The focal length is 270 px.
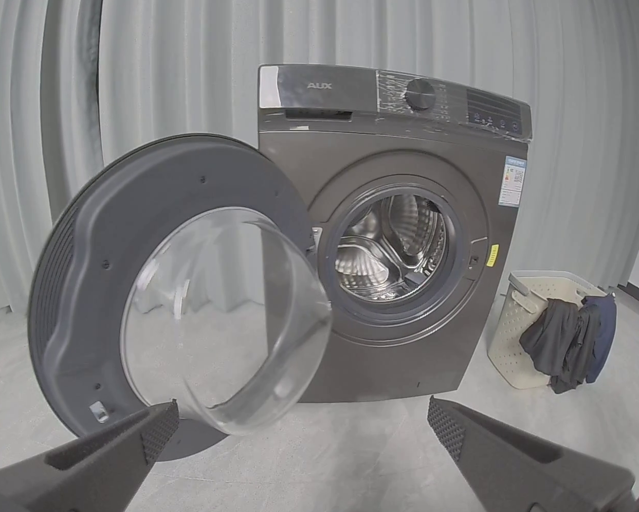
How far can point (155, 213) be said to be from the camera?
0.221 meters

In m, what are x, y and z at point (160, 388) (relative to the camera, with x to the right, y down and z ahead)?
(-0.161, 0.135, 0.226)

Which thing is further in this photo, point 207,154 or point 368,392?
point 368,392

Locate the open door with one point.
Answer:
[175, 287]

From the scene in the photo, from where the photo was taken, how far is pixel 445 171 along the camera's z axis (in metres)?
0.515

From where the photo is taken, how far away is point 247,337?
37.1 cm

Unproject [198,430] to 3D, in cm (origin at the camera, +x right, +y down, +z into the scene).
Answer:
(-16.8, 24.5, 30.7)

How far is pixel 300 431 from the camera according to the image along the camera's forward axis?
2.075 ft

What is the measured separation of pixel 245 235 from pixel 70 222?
191 millimetres

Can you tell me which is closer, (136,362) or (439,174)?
(136,362)

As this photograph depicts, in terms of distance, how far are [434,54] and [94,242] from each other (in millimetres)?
1277

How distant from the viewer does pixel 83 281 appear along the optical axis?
0.562 feet

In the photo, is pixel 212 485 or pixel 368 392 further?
pixel 368 392

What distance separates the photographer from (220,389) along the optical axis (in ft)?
1.154

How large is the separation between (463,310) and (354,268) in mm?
367

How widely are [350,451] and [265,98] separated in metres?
0.812

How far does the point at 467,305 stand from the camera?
63.0 centimetres

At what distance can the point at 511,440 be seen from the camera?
5.8 cm
